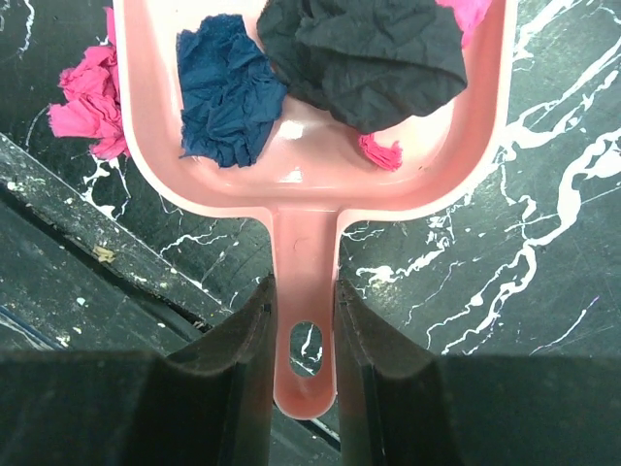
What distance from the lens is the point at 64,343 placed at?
0.25 m

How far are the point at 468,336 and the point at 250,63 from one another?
0.19 meters

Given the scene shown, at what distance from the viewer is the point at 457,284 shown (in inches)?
8.57

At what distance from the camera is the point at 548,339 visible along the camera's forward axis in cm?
22.4

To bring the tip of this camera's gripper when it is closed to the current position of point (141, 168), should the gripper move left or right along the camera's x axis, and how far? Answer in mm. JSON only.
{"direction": "left", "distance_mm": 62}

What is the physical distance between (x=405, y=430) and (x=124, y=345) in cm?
23.8

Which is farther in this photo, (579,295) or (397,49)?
(579,295)

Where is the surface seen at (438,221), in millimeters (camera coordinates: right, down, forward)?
(70, -8, 208)

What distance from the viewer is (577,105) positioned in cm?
18.9

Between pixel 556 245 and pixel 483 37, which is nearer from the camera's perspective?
pixel 483 37

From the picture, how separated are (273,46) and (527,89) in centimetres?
13.1

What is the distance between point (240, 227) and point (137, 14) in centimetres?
11.1

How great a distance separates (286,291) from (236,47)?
0.301 feet

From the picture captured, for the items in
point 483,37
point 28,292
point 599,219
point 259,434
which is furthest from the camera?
point 28,292

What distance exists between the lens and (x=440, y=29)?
108 millimetres

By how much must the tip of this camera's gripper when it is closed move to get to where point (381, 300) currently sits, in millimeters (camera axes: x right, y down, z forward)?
(43, 17, 74)

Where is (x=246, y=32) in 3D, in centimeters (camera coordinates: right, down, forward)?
(-2.5, -8.0, 14.8)

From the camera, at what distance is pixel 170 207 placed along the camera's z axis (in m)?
0.21

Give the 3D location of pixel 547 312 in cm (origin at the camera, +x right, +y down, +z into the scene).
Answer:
(13.8, 4.4, 21.9)

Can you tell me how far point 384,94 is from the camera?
0.12m

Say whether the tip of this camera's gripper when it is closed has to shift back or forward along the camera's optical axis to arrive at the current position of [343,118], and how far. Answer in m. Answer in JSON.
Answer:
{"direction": "back", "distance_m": 0.023}

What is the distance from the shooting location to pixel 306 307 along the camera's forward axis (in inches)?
5.70

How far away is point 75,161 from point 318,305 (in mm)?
164

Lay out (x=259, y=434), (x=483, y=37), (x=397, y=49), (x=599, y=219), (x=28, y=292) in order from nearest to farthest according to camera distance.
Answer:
(x=259, y=434) → (x=397, y=49) → (x=483, y=37) → (x=599, y=219) → (x=28, y=292)

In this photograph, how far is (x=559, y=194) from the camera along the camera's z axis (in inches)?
7.91

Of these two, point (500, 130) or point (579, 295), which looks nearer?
point (500, 130)

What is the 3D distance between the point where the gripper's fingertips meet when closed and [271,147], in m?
0.06
